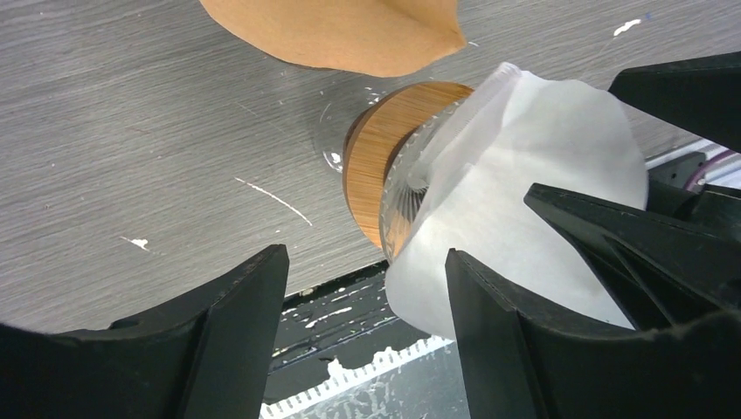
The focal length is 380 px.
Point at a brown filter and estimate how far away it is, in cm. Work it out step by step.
Pixel: (379, 38)
Opposite edges: (241, 38), (464, 38)
Size in pixels = 464 - 241 = 223 px
Real size ≈ 6.6 cm
Depth = focal length · real size / size in pixels = 380 · 6.6 / 223 = 11.2 cm
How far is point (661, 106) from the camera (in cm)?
15.6
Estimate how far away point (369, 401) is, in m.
0.441
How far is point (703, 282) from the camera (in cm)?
9.7
